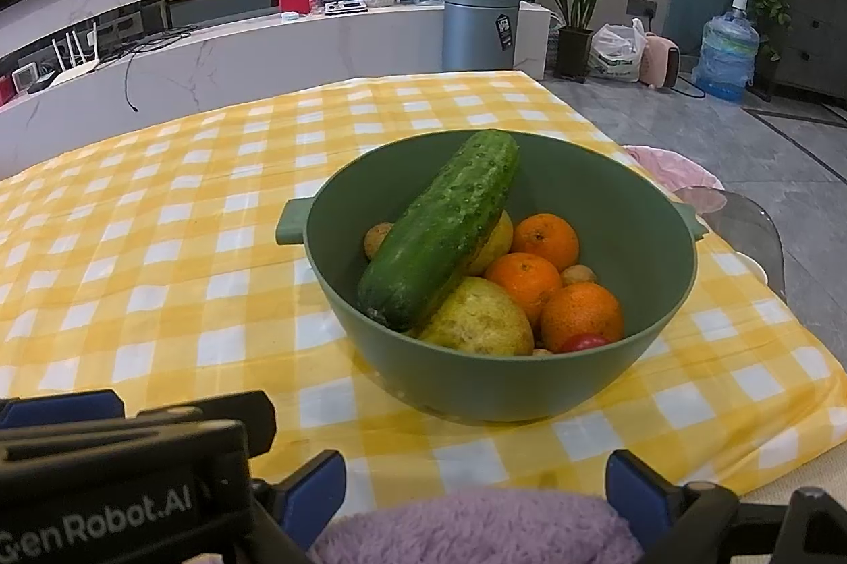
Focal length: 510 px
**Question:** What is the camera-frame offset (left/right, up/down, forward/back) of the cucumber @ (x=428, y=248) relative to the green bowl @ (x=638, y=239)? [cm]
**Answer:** 11.3 cm to the left / 2.2 cm down / 8.4 cm back.

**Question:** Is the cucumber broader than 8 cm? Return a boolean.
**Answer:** False

